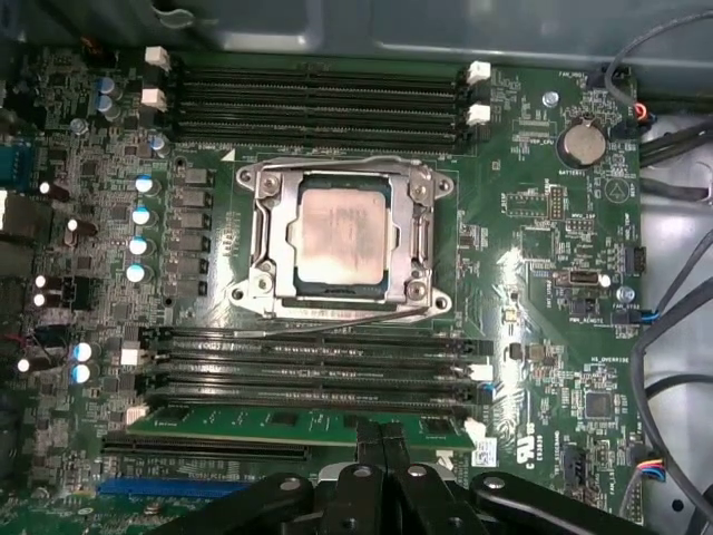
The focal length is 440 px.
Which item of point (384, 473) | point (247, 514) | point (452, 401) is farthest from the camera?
point (452, 401)

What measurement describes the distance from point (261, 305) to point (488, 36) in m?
0.16

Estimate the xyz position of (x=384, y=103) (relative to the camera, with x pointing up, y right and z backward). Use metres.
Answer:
(0.081, 0.015, -0.211)

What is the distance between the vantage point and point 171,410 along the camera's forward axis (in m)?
0.18

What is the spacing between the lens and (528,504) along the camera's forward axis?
0.10 m

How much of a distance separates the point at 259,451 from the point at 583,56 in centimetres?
23.7

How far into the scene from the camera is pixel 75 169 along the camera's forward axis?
20.8cm

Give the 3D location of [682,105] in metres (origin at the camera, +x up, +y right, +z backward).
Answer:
(0.088, 0.174, -0.231)

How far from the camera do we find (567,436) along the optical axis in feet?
0.66

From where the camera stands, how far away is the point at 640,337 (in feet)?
0.62

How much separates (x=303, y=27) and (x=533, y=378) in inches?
7.61

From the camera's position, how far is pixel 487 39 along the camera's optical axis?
0.662 ft

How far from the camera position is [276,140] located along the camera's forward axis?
0.686ft

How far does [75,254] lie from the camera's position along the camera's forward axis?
204mm

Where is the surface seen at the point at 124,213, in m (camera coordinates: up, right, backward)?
(0.028, -0.107, -0.205)

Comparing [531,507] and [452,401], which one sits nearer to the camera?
[531,507]

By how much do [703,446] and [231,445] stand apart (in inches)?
8.88

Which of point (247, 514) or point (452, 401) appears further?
point (452, 401)

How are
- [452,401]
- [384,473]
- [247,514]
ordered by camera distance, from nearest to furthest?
[247,514], [384,473], [452,401]

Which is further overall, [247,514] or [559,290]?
[559,290]

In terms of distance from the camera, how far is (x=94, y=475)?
194 millimetres

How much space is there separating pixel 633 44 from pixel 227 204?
193mm

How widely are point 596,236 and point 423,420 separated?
0.12 meters
